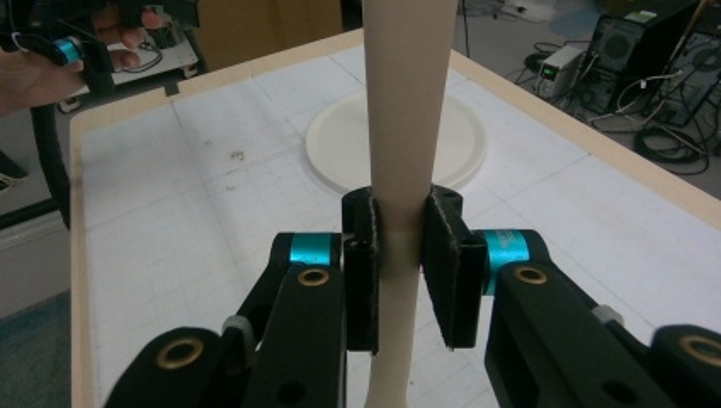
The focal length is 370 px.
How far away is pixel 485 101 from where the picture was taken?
49.1 cm

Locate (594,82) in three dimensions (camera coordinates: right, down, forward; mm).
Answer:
(962, -497, 1508)

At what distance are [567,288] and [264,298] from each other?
0.055 m

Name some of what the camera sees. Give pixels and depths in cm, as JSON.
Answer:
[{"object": "spoon handle", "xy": [403, 128], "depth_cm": 7.7}]

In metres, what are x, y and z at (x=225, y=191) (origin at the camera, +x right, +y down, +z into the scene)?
(-0.146, -0.013, 0.400)

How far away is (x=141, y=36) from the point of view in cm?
35.3

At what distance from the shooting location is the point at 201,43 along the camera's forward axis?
174.7cm

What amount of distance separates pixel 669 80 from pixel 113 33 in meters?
1.772

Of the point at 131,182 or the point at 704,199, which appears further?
the point at 131,182

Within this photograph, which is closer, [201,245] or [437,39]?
[437,39]

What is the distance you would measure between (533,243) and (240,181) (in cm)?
37.4

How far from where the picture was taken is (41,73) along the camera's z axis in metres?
0.327

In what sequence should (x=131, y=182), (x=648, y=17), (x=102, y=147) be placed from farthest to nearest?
(x=648, y=17) > (x=102, y=147) > (x=131, y=182)

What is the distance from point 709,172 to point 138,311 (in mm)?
1720

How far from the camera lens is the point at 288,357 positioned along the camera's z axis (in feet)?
0.158

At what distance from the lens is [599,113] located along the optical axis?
1542 millimetres

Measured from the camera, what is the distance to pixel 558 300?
6.0 cm

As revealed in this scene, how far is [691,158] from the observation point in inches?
52.39
